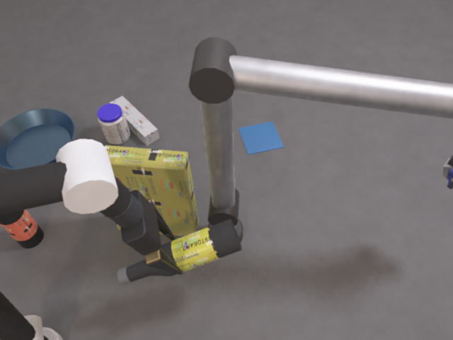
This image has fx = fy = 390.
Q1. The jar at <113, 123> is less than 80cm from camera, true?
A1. No

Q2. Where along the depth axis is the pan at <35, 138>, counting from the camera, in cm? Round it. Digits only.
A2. 118

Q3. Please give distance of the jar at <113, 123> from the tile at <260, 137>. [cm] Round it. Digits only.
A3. 42

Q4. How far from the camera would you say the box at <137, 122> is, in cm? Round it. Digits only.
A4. 116

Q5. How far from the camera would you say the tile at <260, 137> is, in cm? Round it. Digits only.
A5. 116

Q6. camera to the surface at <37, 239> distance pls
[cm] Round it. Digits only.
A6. 96

